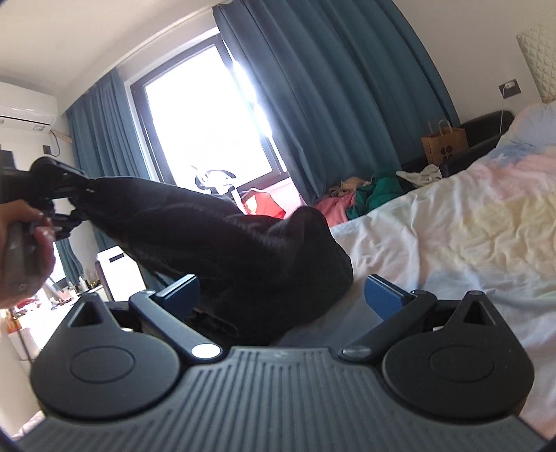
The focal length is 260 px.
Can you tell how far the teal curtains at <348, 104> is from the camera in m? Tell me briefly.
1.62 meters or so.
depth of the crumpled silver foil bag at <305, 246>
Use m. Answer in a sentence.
The camera can't see the crumpled silver foil bag from here.
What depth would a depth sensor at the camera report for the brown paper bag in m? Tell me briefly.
Roughly 1.40 meters.
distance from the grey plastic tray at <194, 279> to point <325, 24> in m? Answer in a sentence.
The camera can't see the grey plastic tray from here.
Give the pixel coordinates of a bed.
<452, 222>
